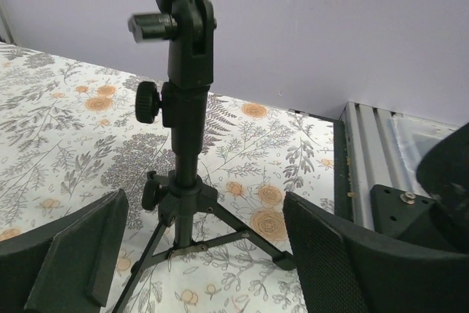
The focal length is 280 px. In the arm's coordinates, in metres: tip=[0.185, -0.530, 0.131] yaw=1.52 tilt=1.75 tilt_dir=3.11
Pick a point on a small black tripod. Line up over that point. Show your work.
Small black tripod: at (184, 25)
Where the gripper would land: (191, 295)
Gap right in the image ~ -0.014 m
Gap up in the image ~ 0.020 m
Image right, in the arm's axes = (cos(yaw), sin(yaw)) = (cos(1.52), sin(1.52)) = (0.051, 0.999)
Image up, in the arm's axes = (-sin(yaw), cos(yaw)) = (-0.999, 0.051)
Move = gap right * image right + gap up * image up = -0.014 * (0.051, 0.999) + 0.020 * (-0.999, 0.051) = (-0.021, -0.013) m
Goal = tip + move = (0.185, -0.530) + (-0.021, -0.013) = (0.164, -0.543) m
Distance to move = sqrt((-0.021)**2 + (-0.013)**2) = 0.025 m
Lined up before the move (within 0.02 m)? 0.025 >= 0.02, so no
